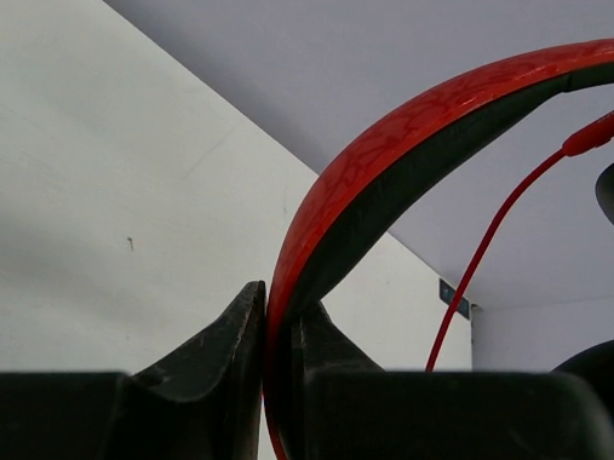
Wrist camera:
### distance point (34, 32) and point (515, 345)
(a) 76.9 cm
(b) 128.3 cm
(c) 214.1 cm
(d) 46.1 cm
a

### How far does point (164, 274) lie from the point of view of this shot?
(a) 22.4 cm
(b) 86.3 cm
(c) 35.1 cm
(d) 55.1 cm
c

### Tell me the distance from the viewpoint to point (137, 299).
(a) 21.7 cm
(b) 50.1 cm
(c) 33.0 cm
c

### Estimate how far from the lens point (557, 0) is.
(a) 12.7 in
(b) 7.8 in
a

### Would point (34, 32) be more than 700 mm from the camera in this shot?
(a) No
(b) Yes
a

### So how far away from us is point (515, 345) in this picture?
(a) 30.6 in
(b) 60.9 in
a

